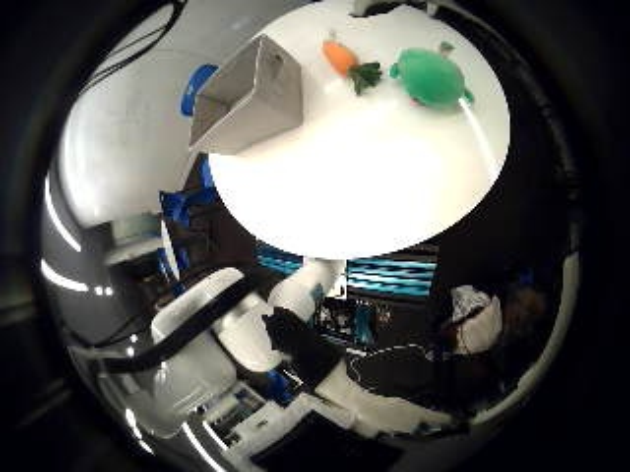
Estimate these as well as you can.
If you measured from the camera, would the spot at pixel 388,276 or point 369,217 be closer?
point 369,217

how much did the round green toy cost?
can't tell from the photo

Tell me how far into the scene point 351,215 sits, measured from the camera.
317 mm

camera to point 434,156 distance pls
207 mm

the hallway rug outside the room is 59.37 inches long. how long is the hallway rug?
the hallway rug is 59.37 inches long.

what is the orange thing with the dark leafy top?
a toy carrot

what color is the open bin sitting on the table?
the open bin is grey.

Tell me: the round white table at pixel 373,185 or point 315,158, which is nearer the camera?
the round white table at pixel 373,185

